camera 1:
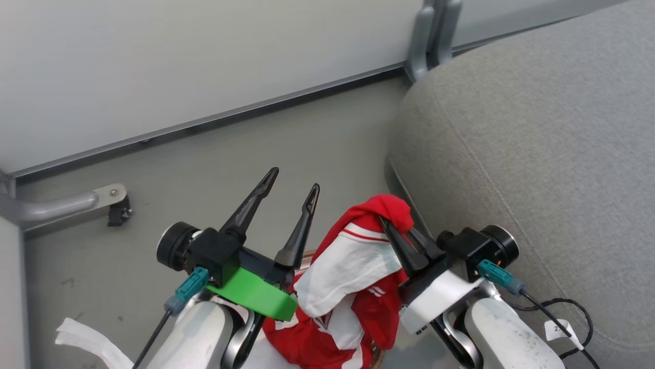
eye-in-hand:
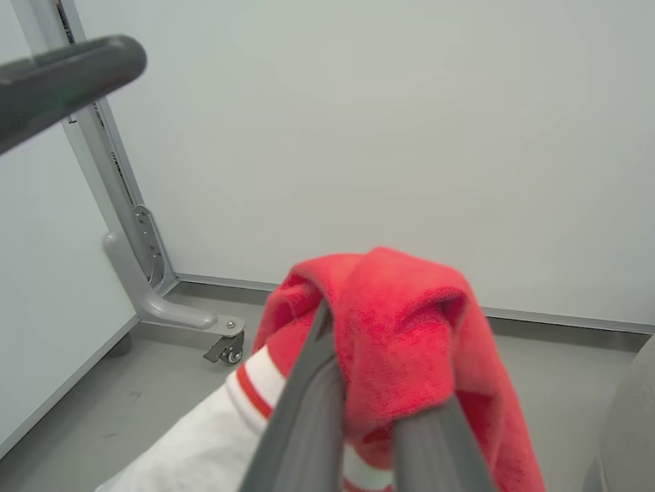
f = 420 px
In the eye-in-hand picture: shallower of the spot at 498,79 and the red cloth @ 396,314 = The red cloth @ 396,314
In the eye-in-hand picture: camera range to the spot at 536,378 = 0.668 m
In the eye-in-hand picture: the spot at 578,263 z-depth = 0.616 m
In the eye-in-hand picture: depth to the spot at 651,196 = 0.535 m
